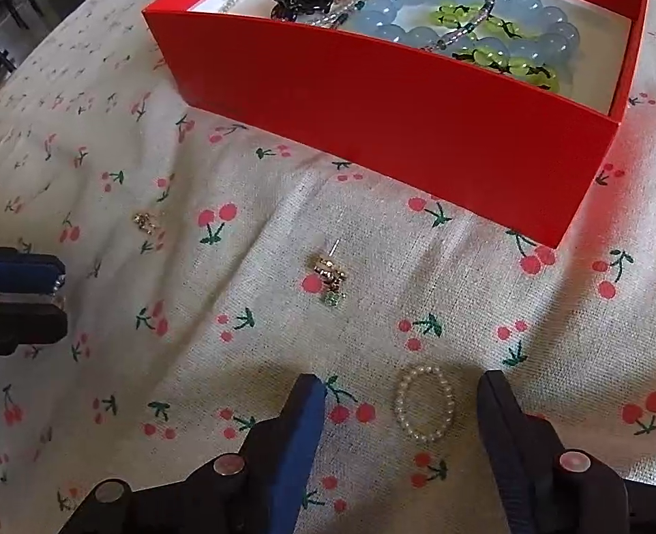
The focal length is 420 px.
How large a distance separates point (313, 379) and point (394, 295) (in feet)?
0.115

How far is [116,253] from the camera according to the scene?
159mm

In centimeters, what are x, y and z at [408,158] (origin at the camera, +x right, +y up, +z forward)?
(2.4, 3.4, 12.6)

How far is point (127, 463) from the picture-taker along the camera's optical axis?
117 millimetres

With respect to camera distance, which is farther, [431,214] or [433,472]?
[431,214]

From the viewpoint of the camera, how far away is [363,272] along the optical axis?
0.424 ft

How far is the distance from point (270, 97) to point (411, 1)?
0.206ft

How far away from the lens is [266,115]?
15.4cm

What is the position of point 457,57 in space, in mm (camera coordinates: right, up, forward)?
(32, 55, 96)

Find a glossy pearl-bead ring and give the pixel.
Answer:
(425, 405)

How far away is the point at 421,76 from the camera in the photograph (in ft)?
0.312

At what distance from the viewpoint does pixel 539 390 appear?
3.91 inches

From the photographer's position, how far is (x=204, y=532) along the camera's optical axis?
0.062 metres

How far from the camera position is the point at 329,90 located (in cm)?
12.1

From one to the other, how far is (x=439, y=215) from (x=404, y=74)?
49mm

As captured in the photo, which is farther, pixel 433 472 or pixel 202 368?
pixel 202 368

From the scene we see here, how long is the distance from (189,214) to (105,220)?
0.048 m
